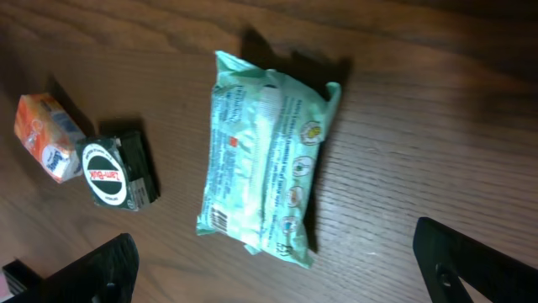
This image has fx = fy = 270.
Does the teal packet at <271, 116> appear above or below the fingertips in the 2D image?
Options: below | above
above

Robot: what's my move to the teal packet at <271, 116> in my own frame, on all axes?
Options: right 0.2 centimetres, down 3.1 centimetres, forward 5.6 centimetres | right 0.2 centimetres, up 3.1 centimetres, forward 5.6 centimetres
right 0.2 centimetres, up 3.1 centimetres, forward 5.6 centimetres

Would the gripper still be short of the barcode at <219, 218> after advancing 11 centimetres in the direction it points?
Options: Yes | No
No

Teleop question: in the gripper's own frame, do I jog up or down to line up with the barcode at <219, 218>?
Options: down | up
down

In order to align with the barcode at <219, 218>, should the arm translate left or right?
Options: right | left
left

